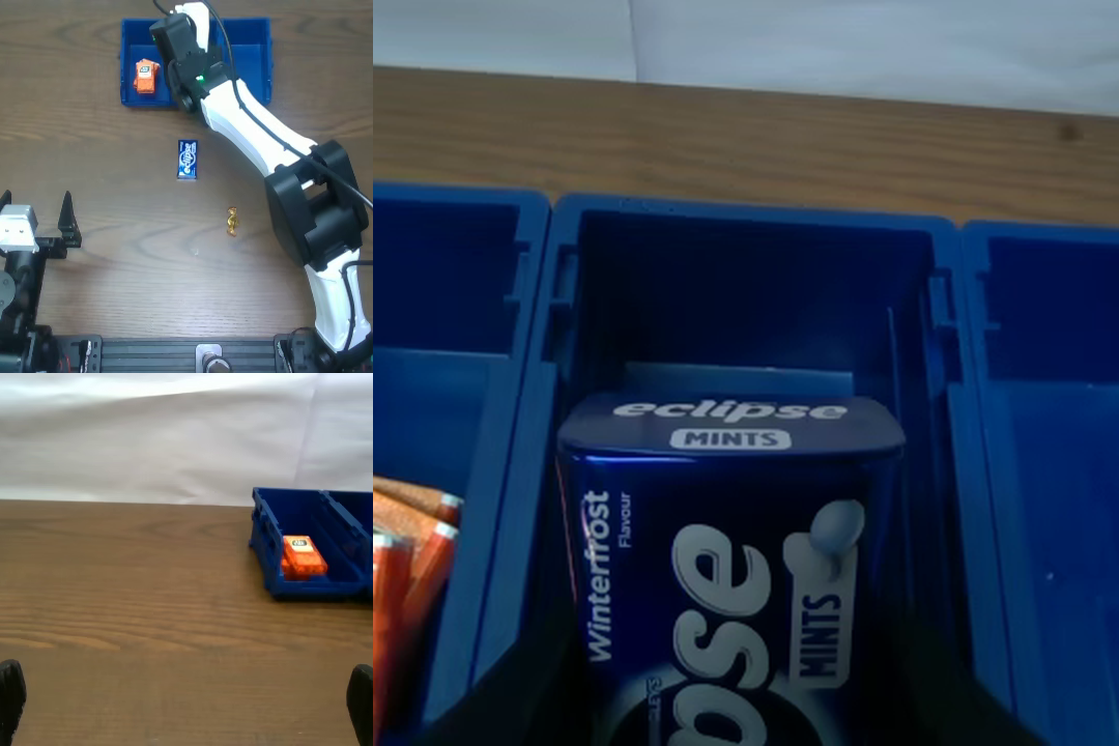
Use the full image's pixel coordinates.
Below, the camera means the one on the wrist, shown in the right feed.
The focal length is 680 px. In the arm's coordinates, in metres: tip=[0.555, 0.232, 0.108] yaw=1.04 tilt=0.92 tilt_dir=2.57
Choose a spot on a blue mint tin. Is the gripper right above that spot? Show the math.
Blue mint tin: at (728, 550)
Going straight down, the gripper lands at: (751, 587)
Offset right in the image: about -0.004 m
Offset up in the image: about 0.000 m
Image right, in the arm's axes = (cos(yaw), sin(yaw)) = (cos(1.04), sin(1.04)) = (0.506, 0.862)
Image up, in the arm's axes = (-sin(yaw), cos(yaw)) = (-0.862, 0.506)
Move = offset right * image right + offset up * image up = -0.004 * (0.506, 0.862) + 0.000 * (-0.862, 0.506) = (-0.002, -0.003) m
New position = tip + move = (0.555, 0.232) + (-0.002, -0.003) = (0.553, 0.229) m
Distance to move = sqrt((-0.002)^2 + (-0.003)^2) = 0.004 m
Lined up (within 0.02 m)? 0.004 < 0.02, so yes
